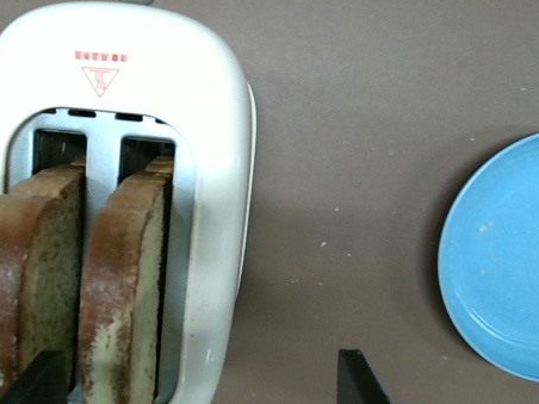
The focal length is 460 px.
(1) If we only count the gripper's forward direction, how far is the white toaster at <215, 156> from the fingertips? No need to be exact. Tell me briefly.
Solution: 2 in from the fingertips.
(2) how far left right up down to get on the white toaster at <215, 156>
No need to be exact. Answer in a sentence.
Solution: The offset is 0 in to the right and 3 in up.
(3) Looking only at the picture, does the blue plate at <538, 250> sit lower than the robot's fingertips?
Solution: No.
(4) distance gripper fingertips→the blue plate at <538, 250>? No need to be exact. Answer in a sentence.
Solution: It measures 12 in.
